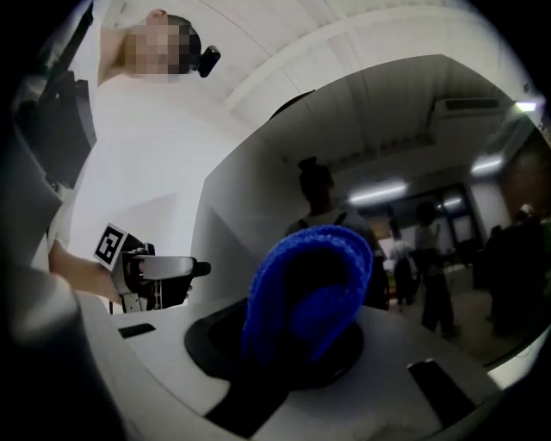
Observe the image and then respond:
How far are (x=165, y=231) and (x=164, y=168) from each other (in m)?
0.399

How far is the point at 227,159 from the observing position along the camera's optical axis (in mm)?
519

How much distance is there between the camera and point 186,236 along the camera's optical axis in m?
0.668

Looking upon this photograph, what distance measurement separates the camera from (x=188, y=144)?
2.566 ft

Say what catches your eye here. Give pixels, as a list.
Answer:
- blue cloth [310,288]

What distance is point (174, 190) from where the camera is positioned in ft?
2.169

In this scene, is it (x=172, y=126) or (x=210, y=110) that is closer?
(x=172, y=126)

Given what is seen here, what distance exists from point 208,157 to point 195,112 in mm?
507

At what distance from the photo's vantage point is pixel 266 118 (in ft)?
4.640

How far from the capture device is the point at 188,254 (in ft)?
2.129

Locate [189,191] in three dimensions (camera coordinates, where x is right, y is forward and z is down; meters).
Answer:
(-0.558, 0.741, -0.188)

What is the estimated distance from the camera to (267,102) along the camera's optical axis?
1.215 m

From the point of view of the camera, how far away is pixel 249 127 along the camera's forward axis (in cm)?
142.0

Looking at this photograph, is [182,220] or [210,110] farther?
[210,110]

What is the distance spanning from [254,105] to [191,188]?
4.247ft

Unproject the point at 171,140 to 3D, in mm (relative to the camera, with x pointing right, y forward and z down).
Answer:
(-736, 684, -562)

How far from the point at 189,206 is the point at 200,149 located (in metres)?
0.481
